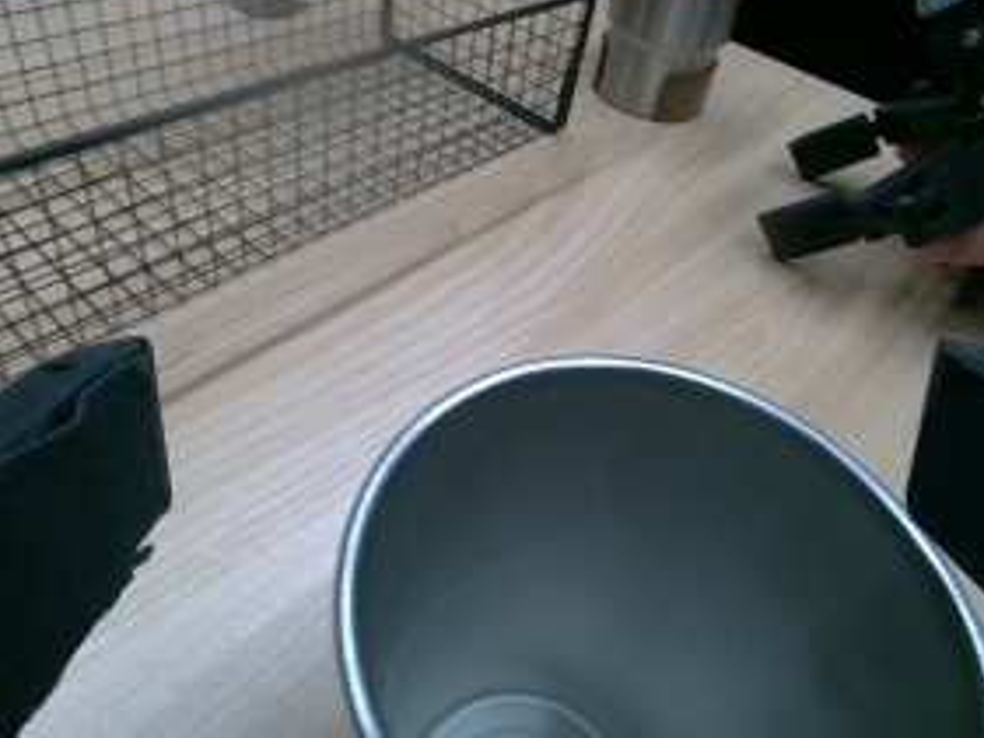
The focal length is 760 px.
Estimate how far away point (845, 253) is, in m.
0.366
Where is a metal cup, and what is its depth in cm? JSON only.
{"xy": [674, 47], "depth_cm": 41.2}
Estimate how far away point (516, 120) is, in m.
0.423
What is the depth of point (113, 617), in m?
0.198
